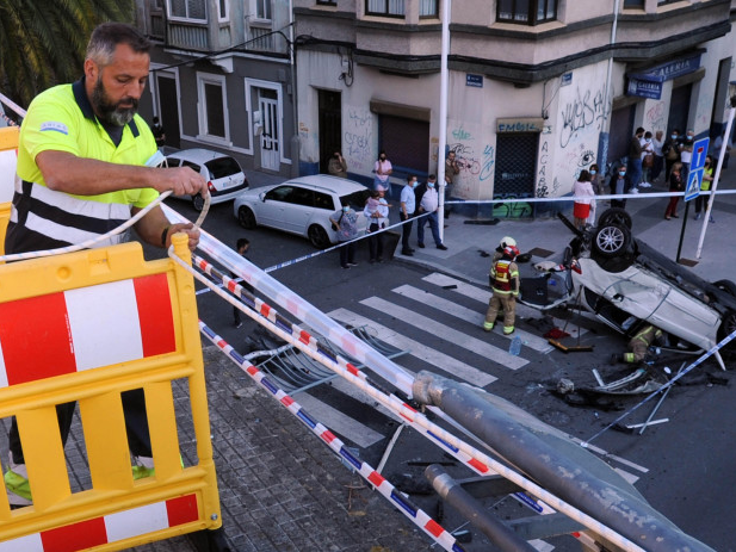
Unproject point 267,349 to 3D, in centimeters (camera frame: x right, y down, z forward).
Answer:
(-145, 107, 1238)

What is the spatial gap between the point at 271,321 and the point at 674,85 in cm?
2212

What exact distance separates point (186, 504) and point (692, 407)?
916 centimetres

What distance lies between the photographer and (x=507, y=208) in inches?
783

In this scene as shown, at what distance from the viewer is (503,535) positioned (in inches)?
94.0

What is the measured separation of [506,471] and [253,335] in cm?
1084

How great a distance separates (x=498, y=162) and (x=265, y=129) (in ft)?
23.9

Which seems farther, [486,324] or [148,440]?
[486,324]

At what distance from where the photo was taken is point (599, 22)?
19.6 meters

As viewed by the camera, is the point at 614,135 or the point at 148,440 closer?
the point at 148,440

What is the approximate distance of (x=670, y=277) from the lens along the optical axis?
41.6 ft

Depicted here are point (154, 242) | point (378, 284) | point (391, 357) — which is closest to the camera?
point (154, 242)

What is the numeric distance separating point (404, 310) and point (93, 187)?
37.9 ft

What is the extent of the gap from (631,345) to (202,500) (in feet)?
32.2

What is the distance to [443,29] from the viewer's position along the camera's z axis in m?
17.1

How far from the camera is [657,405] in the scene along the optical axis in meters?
11.6

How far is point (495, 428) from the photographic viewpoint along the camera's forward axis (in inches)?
96.4

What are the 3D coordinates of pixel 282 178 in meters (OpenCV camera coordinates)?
(-2.38, -2.71, 23.67)

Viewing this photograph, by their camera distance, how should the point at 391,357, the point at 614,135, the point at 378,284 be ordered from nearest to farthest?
the point at 391,357 → the point at 378,284 → the point at 614,135

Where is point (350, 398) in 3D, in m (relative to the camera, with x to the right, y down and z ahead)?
(-0.25, 1.69, 11.74)

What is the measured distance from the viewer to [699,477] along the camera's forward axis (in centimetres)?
1007

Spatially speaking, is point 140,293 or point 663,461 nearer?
point 140,293

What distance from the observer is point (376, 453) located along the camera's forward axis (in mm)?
10486
